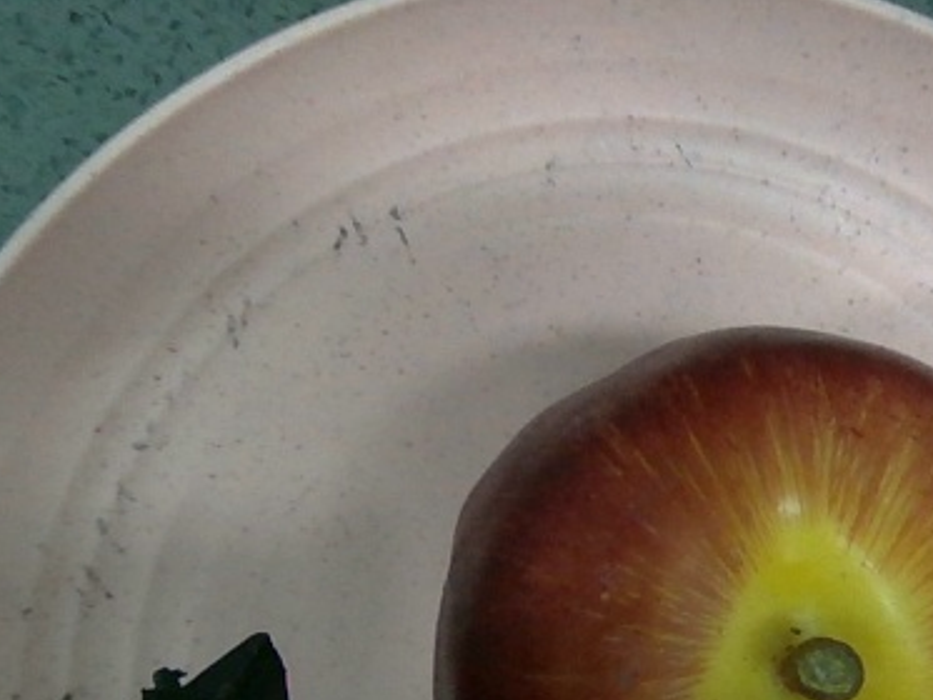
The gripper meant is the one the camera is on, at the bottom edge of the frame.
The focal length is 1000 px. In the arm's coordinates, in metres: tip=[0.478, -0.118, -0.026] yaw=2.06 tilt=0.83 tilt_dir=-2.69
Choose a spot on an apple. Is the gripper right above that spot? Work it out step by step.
Apple: pixel (776, 698)
Spot straight below the gripper: (699, 670)
Error right in the picture ≈ 0.006 m
Error up in the picture ≈ -0.003 m
Picture right, in the arm's axes = (cos(yaw), sin(yaw)) = (cos(2.06), sin(2.06)) = (-0.470, 0.883)
Picture up, in the arm's axes = (-sin(yaw), cos(yaw)) = (-0.883, -0.470)
Move = error right × picture right + error up × picture up = 0.006 × (-0.470, 0.883) + (-0.003) × (-0.883, -0.470) = (0.000, 0.007) m
Goal = tip + move = (0.478, -0.118) + (0.000, 0.007) = (0.478, -0.111) m
Distance to move = √(0.000² + 0.007²) = 0.007 m
Lined up (within 0.02 m)? 0.007 < 0.02, so yes
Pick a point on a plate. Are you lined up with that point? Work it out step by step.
Plate: pixel (208, 413)
Spot straight below the gripper: (699, 670)
Error right in the picture ≈ -0.071 m
Error up in the picture ≈ 0.046 m
Picture right, in the arm's axes = (cos(yaw), sin(yaw)) = (cos(2.06), sin(2.06)) = (-0.470, 0.883)
Picture up, in the arm's axes = (-sin(yaw), cos(yaw)) = (-0.883, -0.470)
Move = error right × picture right + error up × picture up = -0.071 × (-0.470, 0.883) + 0.046 × (-0.883, -0.470) = (-0.007, -0.084) m
Goal = tip + move = (0.478, -0.118) + (-0.007, -0.084) = (0.471, -0.202) m
Distance to move = √((-0.007)² + (-0.084)²) = 0.084 m
Lined up (within 0.02 m)? 0.084 ≥ 0.02, so no
